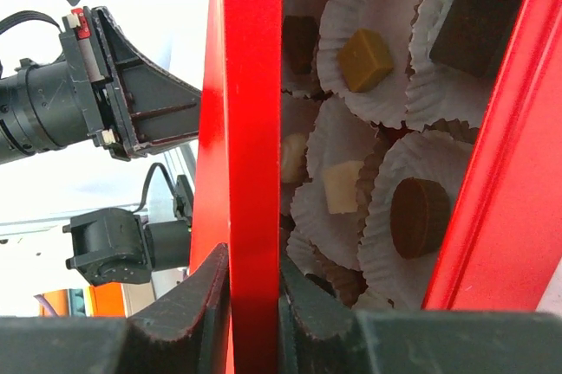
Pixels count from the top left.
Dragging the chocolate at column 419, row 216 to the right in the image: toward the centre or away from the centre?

away from the centre

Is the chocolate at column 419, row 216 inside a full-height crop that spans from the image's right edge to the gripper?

yes

